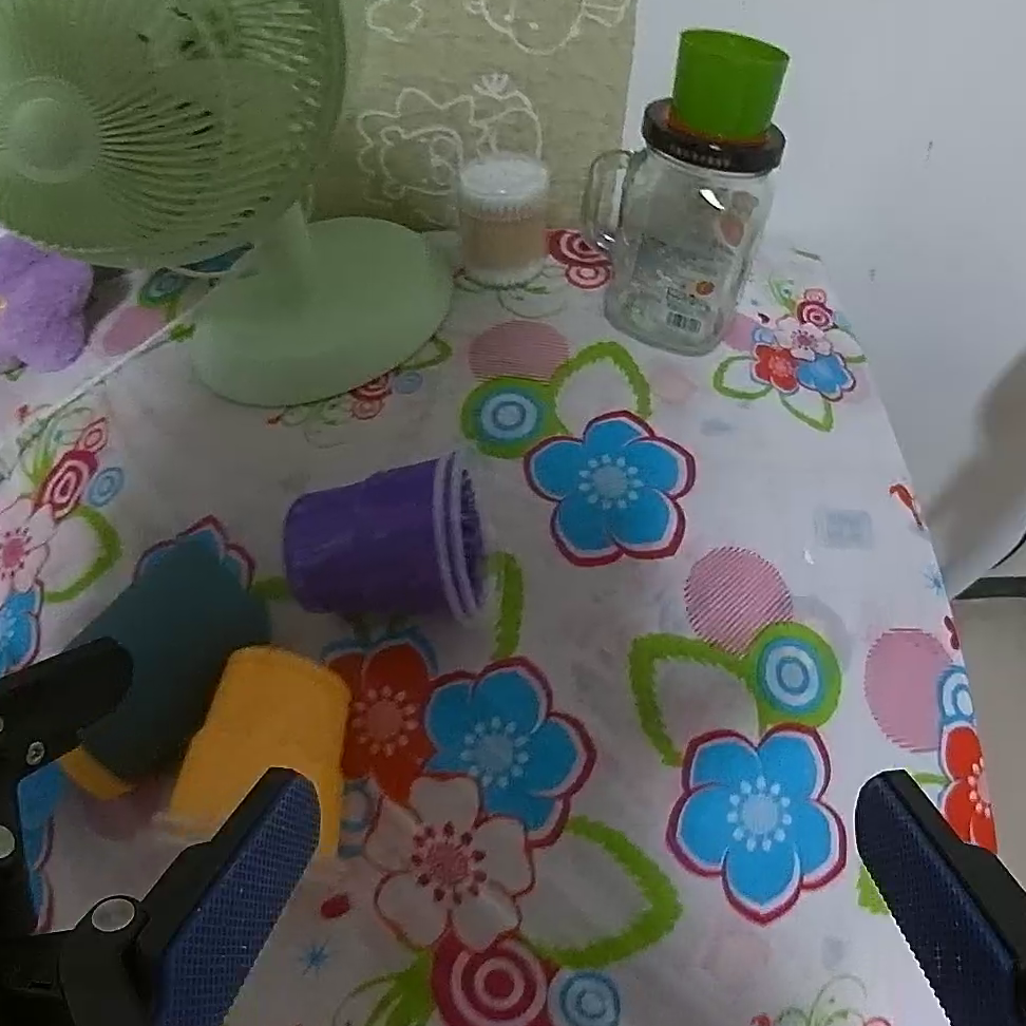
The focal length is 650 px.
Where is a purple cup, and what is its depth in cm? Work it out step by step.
Location: (394, 542)
Edges: (367, 478), (399, 615)
Size in the image = √((399 - 367)² + (615 - 478)²) = 141 px
Actual size ≈ 5.6 cm
Depth = focal length · actual size / size in the image = 650 · 5.6 / 141 = 25.8 cm
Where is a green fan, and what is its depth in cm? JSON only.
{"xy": [154, 117], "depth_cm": 13.7}
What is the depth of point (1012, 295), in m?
0.473
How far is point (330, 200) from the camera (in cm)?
38.4
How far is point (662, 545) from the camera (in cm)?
31.0
